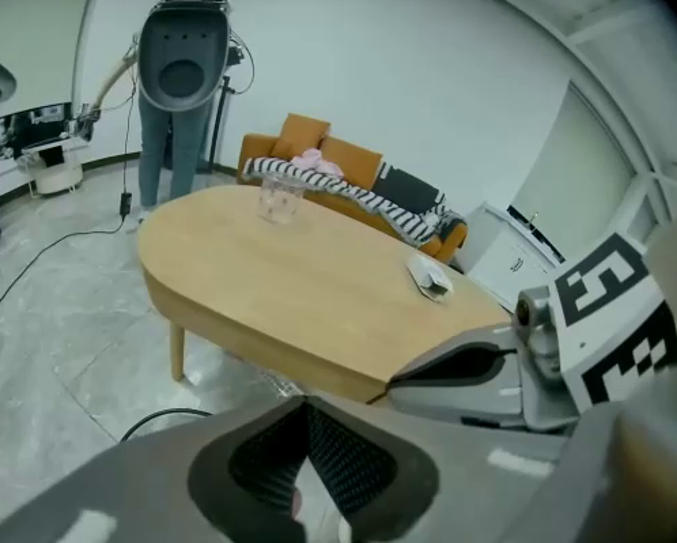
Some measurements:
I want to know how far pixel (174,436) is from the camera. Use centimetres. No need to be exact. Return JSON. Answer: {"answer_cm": 5}
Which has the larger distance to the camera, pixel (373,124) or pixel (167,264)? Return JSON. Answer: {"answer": "pixel (373,124)"}
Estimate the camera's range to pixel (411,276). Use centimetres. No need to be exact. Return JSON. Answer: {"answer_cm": 46}
